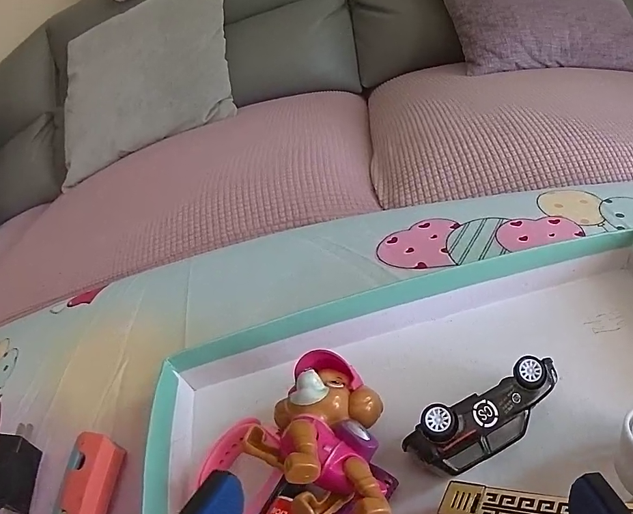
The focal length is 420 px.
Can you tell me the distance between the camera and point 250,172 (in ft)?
1.639

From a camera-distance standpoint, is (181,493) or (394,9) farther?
(394,9)

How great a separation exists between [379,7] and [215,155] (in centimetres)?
49.5

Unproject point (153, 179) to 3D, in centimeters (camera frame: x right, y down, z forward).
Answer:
(-24.2, -12.4, 58.6)

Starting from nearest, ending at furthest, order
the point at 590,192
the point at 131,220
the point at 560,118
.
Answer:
the point at 590,192 < the point at 560,118 < the point at 131,220

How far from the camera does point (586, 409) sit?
0.497ft

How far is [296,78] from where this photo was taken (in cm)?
81.8

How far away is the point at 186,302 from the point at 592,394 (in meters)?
0.276

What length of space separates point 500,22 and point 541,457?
71.1 cm

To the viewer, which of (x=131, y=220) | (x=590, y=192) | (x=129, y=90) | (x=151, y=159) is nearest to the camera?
(x=590, y=192)

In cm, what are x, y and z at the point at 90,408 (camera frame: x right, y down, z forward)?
(-16.6, 9.4, 25.5)

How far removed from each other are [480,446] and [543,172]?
322 millimetres

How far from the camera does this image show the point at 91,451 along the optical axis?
20.3 cm

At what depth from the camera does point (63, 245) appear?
0.539 m

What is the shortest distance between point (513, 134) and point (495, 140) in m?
0.024

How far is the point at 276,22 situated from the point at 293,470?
90.0 centimetres

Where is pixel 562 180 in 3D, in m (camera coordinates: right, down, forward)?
(0.232, -0.087, 0.357)

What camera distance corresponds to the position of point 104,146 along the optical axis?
2.442 feet

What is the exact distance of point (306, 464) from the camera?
0.123m

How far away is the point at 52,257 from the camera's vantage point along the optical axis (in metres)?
0.530

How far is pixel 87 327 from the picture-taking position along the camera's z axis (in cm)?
33.4

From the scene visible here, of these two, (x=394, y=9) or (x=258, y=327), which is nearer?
(x=258, y=327)

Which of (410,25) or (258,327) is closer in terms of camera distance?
(258,327)
